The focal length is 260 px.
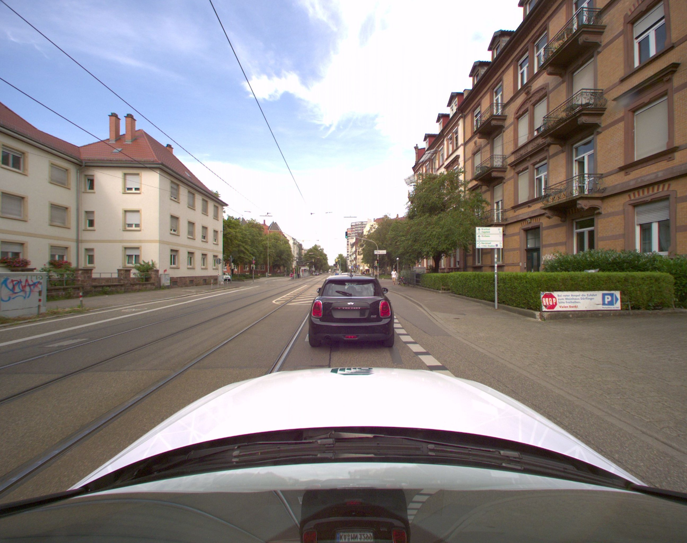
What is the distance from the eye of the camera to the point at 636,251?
9831 mm

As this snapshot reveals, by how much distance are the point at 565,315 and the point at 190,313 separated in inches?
486

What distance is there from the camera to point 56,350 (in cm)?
509

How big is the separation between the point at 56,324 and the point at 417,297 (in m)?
13.9

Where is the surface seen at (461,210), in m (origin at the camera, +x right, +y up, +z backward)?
(7.34, 3.79, -16.64)

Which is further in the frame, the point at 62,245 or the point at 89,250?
the point at 89,250

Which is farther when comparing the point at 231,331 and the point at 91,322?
the point at 91,322

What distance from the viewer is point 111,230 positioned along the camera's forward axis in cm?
2091

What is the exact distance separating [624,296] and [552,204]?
642cm

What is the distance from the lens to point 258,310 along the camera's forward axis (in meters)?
10.5

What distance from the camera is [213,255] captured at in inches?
1216

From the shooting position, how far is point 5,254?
16.3 meters

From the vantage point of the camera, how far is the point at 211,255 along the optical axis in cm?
3017

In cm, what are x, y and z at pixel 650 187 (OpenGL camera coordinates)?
(1122, 300, -954)

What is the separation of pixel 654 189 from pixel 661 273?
3.86 metres

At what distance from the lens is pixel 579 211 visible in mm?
12274

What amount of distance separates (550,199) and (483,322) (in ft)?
35.5

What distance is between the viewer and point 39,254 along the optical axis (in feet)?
58.3

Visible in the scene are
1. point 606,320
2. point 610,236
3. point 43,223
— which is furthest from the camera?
point 43,223

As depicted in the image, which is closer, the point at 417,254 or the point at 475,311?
the point at 475,311

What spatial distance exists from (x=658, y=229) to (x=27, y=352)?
18615 millimetres

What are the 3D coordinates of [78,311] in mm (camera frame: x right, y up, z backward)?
(-10514, -1612, -10023)

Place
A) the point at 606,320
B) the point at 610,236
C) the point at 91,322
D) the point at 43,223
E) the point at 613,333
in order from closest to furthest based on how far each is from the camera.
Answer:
the point at 613,333, the point at 606,320, the point at 91,322, the point at 610,236, the point at 43,223
